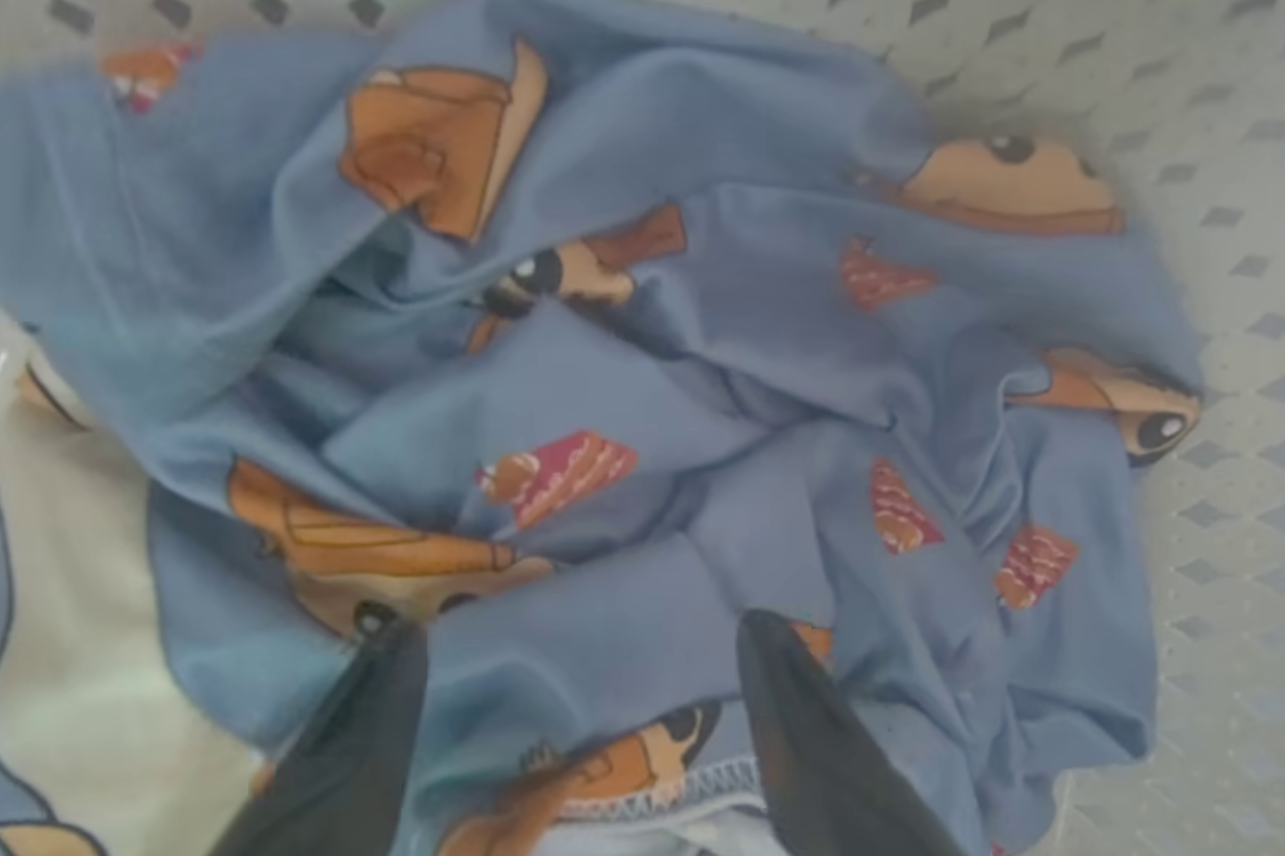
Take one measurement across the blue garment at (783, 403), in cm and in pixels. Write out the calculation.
Physical span ≈ 16.9 cm
Opposite edges: (182, 686), (1143, 235)
Apparent span = sqrt((1143 - 182)^2 + (686 - 235)^2) = 1062 px
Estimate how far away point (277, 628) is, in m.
0.11
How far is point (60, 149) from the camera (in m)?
0.09
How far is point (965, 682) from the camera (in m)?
0.14
